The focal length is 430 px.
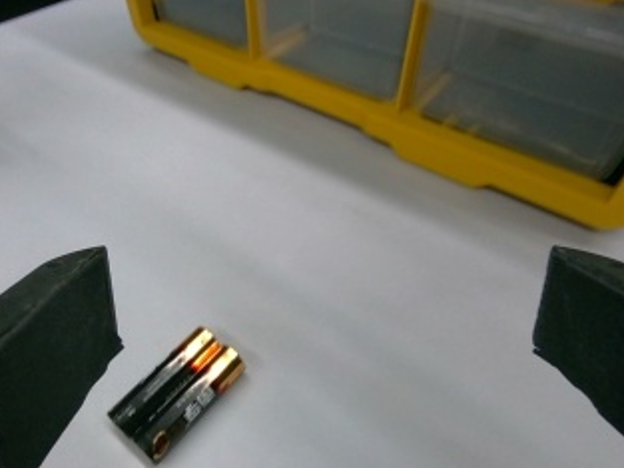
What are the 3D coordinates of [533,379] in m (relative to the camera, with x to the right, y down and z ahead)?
(0.089, 0.059, 0.181)

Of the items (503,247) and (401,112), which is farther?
(401,112)

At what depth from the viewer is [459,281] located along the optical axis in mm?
214

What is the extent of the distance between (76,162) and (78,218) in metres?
0.06

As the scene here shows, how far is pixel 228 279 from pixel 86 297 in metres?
0.13

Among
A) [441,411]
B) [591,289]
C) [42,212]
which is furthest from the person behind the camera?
[42,212]

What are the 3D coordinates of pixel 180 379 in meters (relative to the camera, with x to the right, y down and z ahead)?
(-0.052, 0.057, 0.167)

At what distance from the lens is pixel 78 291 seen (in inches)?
3.02

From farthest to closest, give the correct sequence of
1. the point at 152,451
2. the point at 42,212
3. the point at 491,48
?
the point at 42,212
the point at 491,48
the point at 152,451

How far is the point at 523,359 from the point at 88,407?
180mm

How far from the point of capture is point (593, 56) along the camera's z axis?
0.20 meters

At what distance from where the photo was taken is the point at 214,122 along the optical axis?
12.02 inches

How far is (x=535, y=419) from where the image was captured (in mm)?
170

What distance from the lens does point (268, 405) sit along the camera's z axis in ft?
0.56

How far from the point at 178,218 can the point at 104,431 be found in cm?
11.6

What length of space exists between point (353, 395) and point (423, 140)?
153 millimetres

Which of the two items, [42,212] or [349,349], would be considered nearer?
[349,349]

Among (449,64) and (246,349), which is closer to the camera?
(246,349)

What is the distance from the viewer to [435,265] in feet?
0.72

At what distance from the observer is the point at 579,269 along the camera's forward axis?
85mm

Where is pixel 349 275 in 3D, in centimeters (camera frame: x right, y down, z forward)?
(1.8, 2.1, 21.5)

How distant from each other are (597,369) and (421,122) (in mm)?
202

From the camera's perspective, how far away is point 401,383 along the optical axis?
0.586ft
